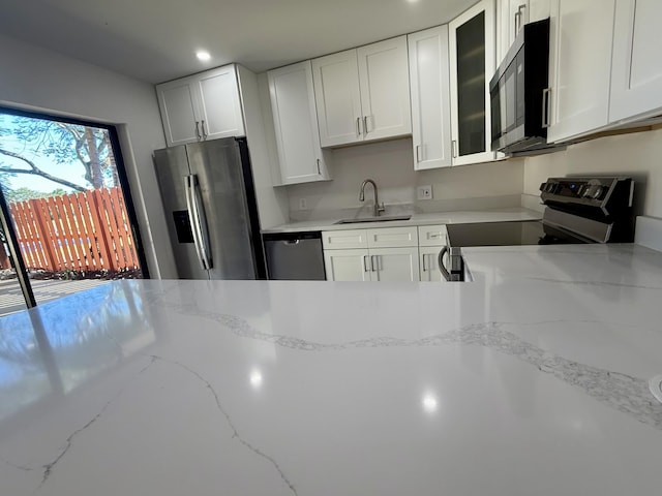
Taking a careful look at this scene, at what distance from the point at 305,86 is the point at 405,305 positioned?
98.2 inches

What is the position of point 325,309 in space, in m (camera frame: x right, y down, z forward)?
(-0.01, 0.16, 0.78)

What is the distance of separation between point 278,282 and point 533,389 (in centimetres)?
81

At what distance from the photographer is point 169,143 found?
2859 millimetres

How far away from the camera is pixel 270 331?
2.26 feet

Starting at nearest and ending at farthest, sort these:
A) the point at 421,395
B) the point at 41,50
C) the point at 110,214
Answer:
the point at 421,395 → the point at 41,50 → the point at 110,214

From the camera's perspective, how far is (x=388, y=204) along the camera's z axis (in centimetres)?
293

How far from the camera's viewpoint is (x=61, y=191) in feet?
7.25

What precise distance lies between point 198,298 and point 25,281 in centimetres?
175

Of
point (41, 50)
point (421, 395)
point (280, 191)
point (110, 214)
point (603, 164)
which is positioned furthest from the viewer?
point (280, 191)

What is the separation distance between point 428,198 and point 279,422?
8.85ft

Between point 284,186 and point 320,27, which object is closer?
point 320,27

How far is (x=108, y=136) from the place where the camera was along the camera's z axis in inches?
99.2

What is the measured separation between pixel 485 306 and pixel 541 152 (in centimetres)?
167

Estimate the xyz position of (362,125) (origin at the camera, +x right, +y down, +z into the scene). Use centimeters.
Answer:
(27, -104, 259)

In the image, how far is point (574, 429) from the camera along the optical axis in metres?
0.35

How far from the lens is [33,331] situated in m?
0.84

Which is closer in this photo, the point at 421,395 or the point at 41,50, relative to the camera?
the point at 421,395

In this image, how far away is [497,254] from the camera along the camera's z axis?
3.92 feet

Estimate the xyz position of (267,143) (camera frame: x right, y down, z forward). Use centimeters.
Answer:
(-60, -99, 287)

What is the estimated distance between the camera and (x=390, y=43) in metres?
2.38

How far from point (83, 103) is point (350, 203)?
7.33 ft

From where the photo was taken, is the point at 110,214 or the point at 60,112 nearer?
the point at 60,112
